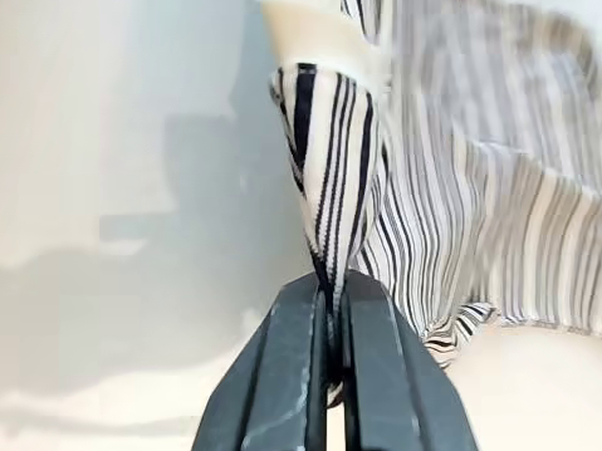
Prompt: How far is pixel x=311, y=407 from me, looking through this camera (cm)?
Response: 5.8 cm or so.

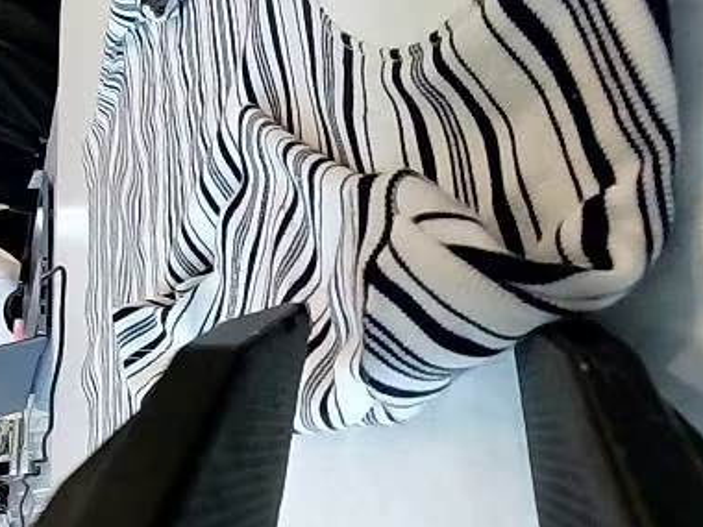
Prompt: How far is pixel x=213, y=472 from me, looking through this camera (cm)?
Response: 6.4 cm or so.

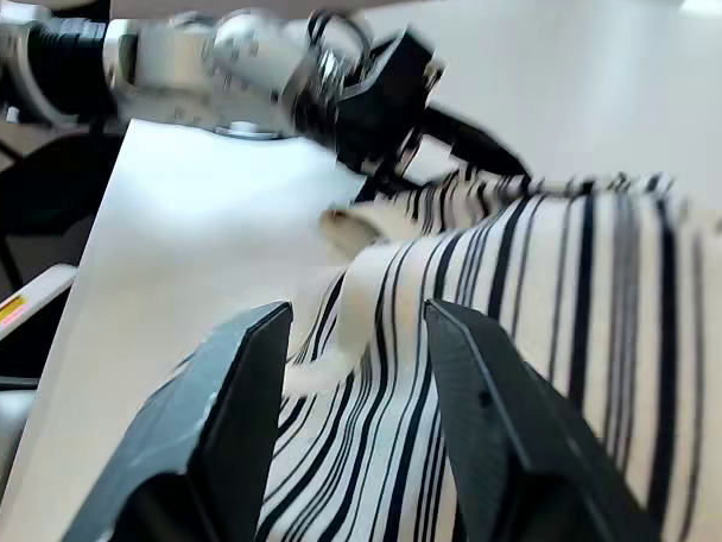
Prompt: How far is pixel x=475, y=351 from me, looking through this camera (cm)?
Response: 6.9 cm or so.

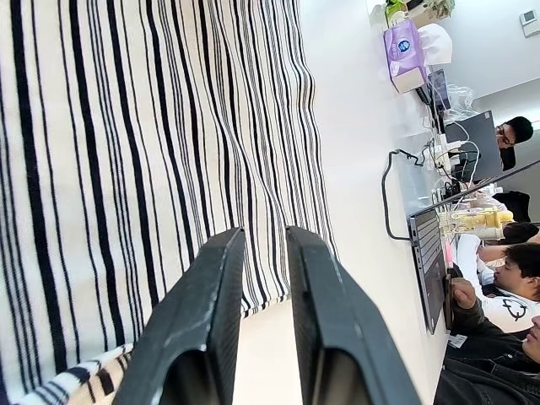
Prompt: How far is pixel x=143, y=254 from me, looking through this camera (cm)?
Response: 12.3 cm or so.

